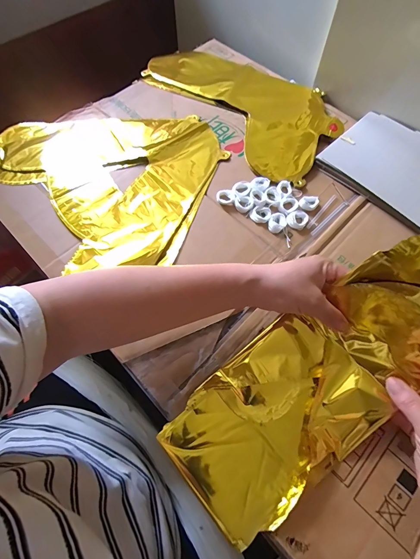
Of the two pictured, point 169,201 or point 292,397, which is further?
point 169,201

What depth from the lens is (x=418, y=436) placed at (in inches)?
10.62

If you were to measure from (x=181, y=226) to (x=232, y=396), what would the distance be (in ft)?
0.792

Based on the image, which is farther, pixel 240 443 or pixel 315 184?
pixel 315 184

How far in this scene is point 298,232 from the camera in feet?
1.454

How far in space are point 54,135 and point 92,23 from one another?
1.724 ft

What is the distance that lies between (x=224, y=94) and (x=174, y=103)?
0.321 feet

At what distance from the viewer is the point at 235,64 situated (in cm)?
62.7

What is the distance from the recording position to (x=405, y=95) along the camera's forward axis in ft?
1.787

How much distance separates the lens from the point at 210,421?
1.105 ft

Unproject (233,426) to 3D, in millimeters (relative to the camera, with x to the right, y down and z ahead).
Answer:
(26, 163, 334)

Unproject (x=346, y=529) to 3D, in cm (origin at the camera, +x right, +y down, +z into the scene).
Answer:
(13.6, 24.9, 30.0)

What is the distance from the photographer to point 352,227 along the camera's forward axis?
45.0 cm

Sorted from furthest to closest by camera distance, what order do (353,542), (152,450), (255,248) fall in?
(152,450) > (255,248) > (353,542)

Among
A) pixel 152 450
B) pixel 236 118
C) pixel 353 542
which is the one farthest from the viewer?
pixel 236 118

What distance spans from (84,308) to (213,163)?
340mm

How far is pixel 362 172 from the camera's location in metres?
0.491

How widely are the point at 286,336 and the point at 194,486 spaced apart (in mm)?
189

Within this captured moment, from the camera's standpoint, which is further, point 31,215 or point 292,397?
point 31,215

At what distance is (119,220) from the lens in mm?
451

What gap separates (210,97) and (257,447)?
0.594 meters

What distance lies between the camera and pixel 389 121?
1.764 feet

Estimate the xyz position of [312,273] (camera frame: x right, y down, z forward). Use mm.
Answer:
(109, -7, 319)
